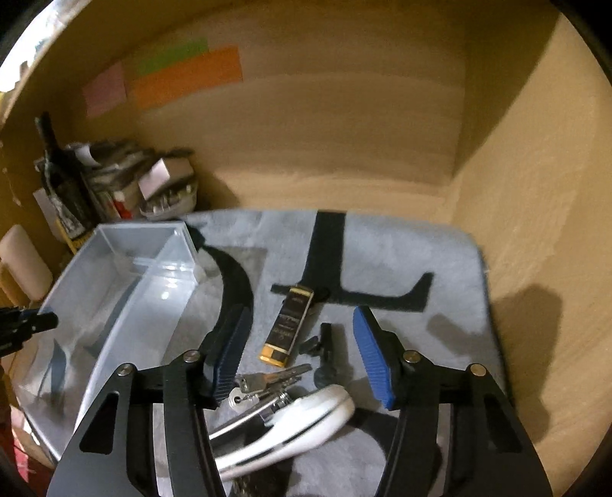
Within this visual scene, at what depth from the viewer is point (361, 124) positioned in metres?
0.29

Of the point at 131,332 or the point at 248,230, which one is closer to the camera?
the point at 131,332

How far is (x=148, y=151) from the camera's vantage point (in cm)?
34.1

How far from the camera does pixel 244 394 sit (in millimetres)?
166

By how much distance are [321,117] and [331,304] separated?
25.2 cm

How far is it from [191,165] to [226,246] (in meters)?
0.19

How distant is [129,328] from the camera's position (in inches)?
8.37

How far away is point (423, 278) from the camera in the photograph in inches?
9.56

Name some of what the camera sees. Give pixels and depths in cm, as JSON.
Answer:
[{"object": "mat", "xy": [402, 260], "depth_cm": 26.2}]

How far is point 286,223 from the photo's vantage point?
12.92 inches

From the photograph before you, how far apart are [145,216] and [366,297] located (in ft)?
1.16

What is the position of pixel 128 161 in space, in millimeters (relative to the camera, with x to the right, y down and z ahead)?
(-283, -153, 291)

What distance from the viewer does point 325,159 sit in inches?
13.35

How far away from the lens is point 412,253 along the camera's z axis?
0.863 ft

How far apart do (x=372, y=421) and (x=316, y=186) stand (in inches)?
13.07

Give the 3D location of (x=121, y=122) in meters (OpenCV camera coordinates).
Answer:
(-0.355, -0.261, 0.313)

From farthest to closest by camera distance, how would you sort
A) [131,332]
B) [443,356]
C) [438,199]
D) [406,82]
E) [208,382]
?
[438,199] → [406,82] → [131,332] → [443,356] → [208,382]
